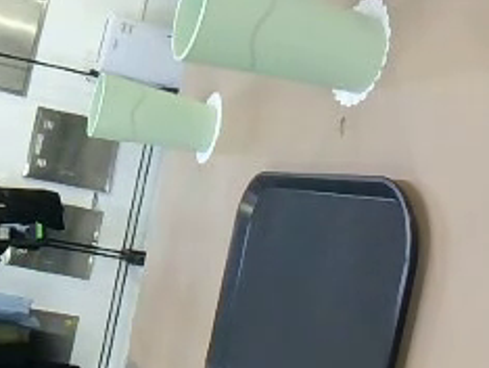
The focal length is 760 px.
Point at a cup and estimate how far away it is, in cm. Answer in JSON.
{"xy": [243, 19], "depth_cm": 56.6}
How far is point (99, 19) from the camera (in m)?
4.321
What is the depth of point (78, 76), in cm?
430.3
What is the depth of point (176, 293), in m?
1.014
